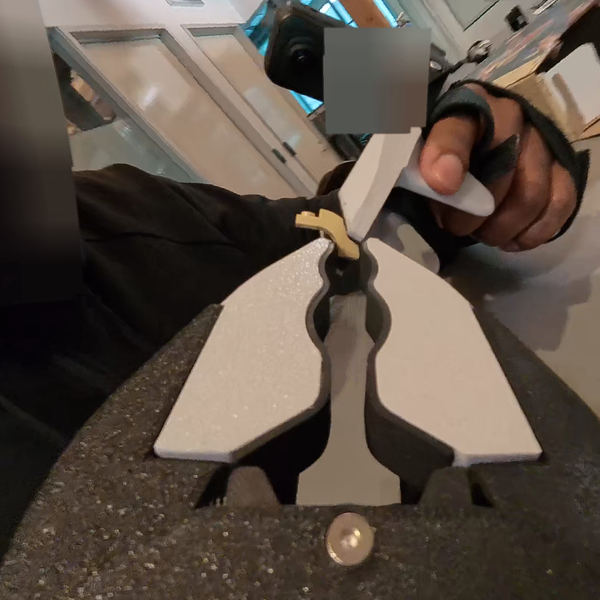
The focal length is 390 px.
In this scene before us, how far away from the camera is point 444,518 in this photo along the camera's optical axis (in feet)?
0.171

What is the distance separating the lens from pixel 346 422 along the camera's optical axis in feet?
0.908

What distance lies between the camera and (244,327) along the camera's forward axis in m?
0.092

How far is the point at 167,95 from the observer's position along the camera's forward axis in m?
2.897

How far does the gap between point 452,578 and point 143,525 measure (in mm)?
42

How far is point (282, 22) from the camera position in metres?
0.203

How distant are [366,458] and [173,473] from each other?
0.630 ft

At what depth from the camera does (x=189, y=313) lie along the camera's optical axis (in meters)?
0.327

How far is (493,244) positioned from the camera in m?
0.201

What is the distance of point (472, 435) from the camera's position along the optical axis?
65mm

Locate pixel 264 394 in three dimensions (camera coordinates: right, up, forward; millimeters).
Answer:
(-6, -17, 76)

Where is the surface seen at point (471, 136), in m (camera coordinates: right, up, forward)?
(0.070, 0.067, 0.146)

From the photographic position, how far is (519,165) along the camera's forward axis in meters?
0.178

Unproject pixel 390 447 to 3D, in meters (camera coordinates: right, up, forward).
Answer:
(0.017, -0.027, 0.073)

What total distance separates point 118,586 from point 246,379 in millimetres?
35
